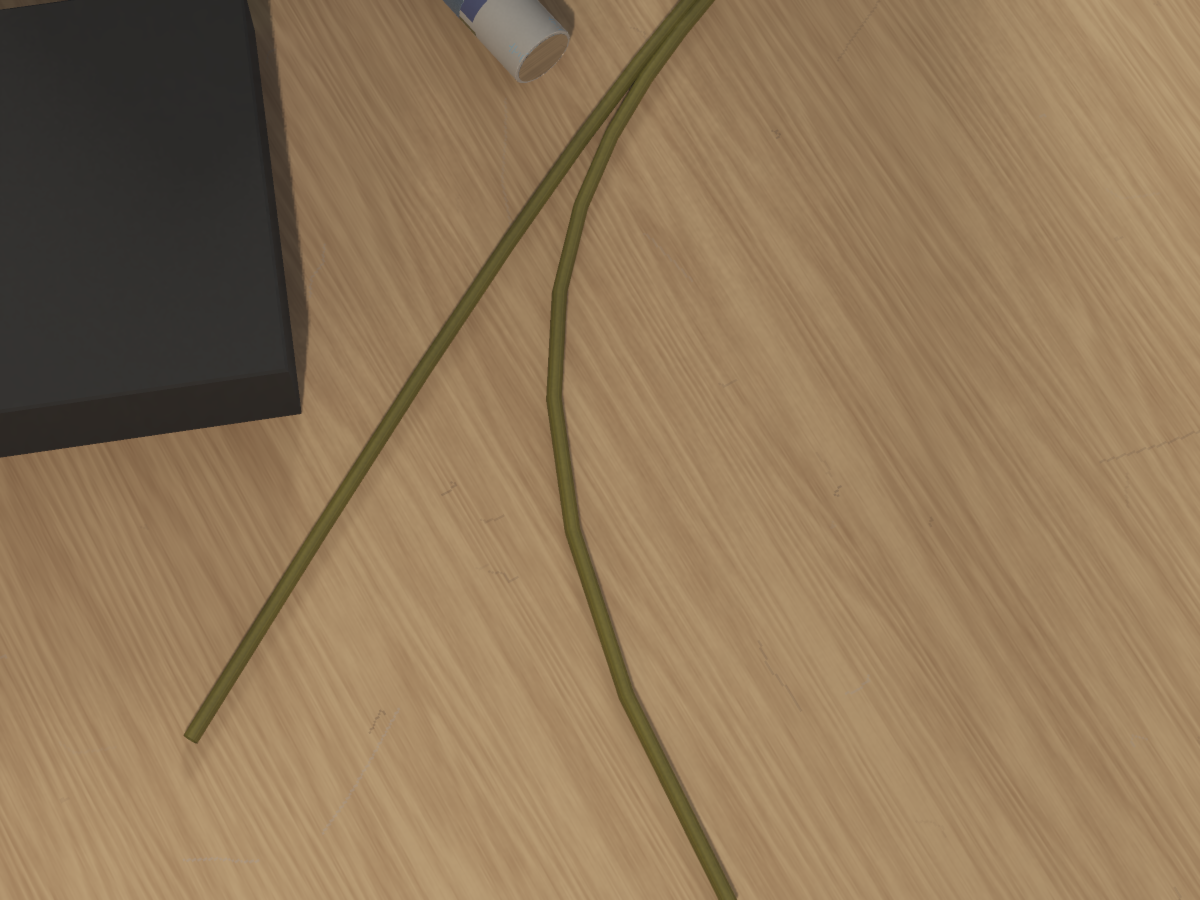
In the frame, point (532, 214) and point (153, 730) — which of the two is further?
point (532, 214)

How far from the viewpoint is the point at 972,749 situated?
29.02 inches

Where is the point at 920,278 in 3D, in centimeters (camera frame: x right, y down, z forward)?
(9.4, -5.0, 78.8)

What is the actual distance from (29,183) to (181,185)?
0.043 metres

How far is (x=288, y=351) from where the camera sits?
0.756 meters

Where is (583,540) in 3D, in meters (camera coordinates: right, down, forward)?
(-0.005, 0.025, 0.756)

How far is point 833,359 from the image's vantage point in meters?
0.779

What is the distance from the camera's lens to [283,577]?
75.3 cm

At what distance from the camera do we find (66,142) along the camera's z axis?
2.523ft

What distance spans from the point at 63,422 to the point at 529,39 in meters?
0.177

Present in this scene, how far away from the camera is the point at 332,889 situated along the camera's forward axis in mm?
725

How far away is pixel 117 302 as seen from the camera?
751mm

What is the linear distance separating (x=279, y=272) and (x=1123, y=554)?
25.2 cm

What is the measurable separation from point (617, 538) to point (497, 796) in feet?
0.267

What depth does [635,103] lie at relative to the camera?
0.805 m

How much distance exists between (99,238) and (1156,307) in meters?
0.305

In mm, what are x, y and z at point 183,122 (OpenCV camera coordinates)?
(-119, -94, 771)

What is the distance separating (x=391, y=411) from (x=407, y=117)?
9.7cm

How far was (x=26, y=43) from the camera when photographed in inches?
30.73
